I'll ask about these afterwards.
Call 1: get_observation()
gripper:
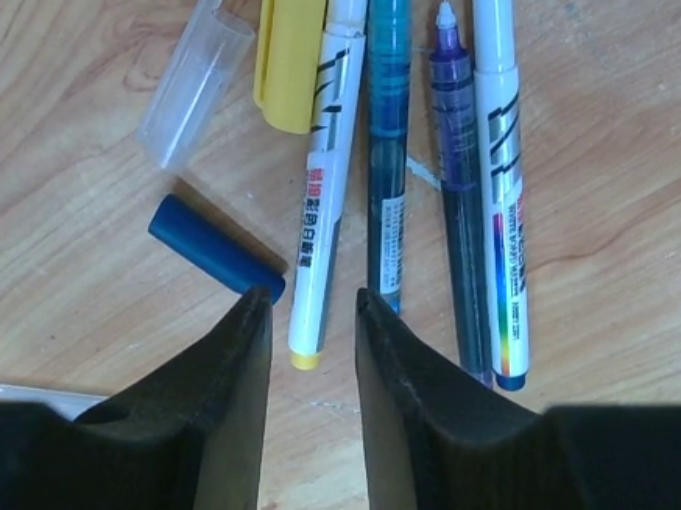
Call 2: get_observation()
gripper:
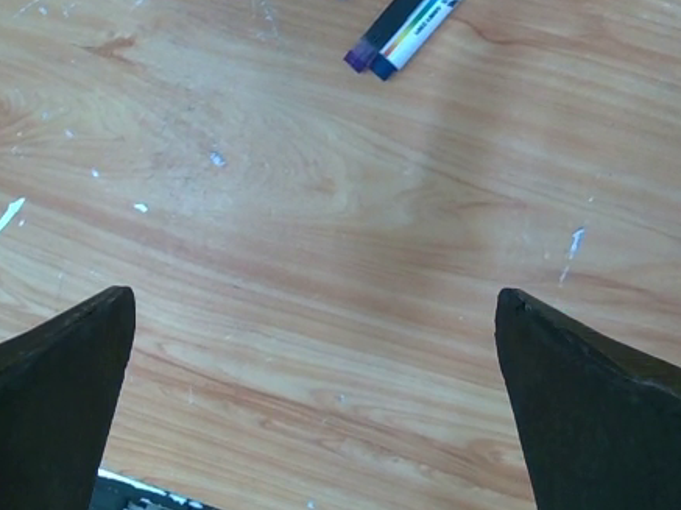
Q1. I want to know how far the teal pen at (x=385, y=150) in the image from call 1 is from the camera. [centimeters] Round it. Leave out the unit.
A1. 15

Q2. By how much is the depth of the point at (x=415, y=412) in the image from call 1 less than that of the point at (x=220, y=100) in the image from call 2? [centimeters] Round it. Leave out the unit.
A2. 18

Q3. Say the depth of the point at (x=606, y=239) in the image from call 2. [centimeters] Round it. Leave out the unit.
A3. 26

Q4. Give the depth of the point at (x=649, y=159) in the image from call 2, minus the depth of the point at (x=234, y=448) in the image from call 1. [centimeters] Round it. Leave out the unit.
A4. 16

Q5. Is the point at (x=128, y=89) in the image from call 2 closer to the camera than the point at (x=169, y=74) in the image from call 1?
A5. no

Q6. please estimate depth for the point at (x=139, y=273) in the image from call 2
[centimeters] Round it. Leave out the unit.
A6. 28

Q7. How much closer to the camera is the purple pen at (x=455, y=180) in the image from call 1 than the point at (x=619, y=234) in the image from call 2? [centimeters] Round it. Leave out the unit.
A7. 11

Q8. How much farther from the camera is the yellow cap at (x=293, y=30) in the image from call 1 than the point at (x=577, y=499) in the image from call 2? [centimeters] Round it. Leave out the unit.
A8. 2

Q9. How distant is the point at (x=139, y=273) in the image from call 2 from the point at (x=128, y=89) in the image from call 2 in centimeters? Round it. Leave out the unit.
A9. 8

